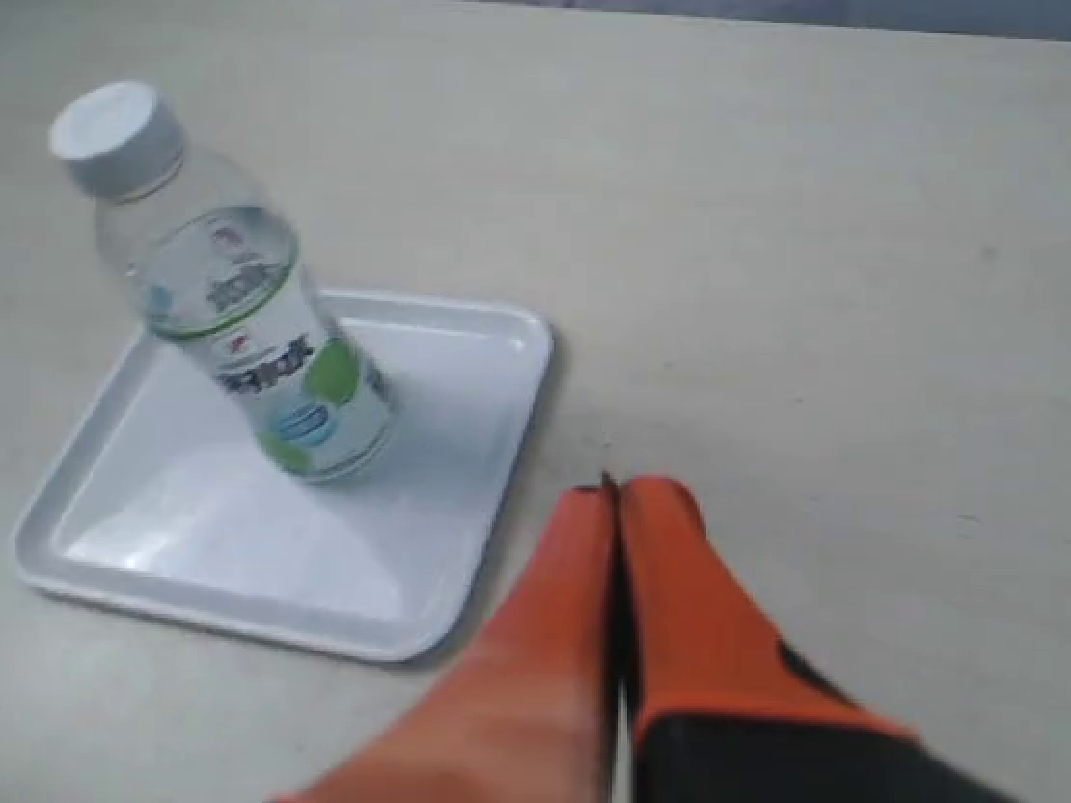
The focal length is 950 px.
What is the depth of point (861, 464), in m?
0.47
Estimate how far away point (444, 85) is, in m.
0.70
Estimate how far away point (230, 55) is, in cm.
76.8
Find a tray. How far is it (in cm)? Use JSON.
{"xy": [161, 514], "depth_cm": 51.0}
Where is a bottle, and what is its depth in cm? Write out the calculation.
Position in the image: (203, 257)
Opposite edges: (153, 331), (290, 228)
Size in the image = √((290 − 153)² + (331 − 228)²) = 171 px
Actual size ≈ 6.9 cm
Distance from the camera = focal length × actual size / size in the image = 950 × 6.9 / 171 = 38.3 cm
